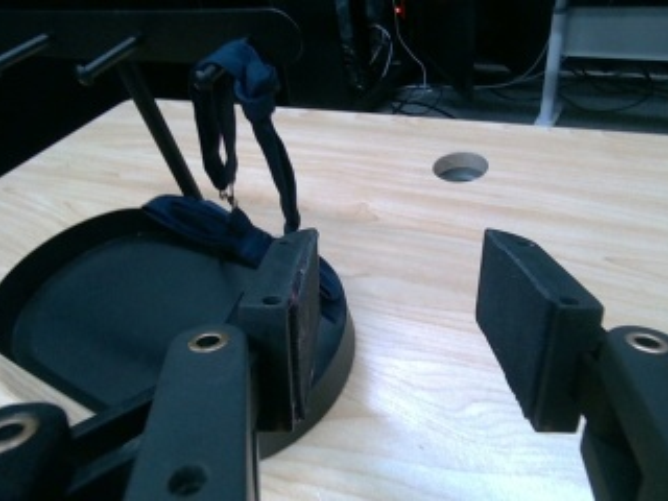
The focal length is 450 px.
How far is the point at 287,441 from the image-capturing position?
0.245 m

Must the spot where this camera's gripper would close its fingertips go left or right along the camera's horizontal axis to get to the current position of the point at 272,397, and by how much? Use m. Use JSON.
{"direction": "left", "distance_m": 0.026}

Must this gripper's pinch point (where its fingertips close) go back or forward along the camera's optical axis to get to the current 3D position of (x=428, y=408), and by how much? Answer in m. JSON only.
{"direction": "forward", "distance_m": 0.136}

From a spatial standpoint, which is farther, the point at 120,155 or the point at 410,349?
the point at 120,155

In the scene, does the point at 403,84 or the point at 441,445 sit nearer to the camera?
the point at 441,445

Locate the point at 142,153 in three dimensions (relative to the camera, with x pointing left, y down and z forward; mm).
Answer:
(229, -117, 561)

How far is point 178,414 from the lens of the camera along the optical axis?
0.188 ft

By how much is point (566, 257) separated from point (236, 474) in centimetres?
30.9

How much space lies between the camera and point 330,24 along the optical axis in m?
1.466

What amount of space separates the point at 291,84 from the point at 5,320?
1236mm

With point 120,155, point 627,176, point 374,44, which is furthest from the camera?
point 374,44

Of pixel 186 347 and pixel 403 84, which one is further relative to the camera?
pixel 403 84

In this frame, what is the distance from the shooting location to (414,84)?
193.8cm

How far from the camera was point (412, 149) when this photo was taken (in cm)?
44.6

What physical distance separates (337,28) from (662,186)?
4.479ft

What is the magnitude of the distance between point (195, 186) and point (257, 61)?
0.494ft

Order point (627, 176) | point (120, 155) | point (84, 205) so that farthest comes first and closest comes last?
point (120, 155) → point (84, 205) → point (627, 176)

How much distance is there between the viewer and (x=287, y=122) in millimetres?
542

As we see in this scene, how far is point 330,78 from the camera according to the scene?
61.03 inches

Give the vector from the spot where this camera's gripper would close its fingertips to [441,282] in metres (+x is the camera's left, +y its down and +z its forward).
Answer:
(-0.059, 0.014, 0.200)

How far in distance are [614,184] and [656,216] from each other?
45 mm

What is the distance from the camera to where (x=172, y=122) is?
0.604 m

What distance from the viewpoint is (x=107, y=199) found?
495 mm

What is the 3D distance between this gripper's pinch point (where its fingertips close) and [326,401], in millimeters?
163

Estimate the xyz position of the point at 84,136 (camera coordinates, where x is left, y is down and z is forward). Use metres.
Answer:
(0.336, -0.154, 0.631)

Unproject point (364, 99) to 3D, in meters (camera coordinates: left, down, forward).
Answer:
(-0.117, -0.571, 1.705)

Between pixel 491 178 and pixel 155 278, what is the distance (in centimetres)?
29.5
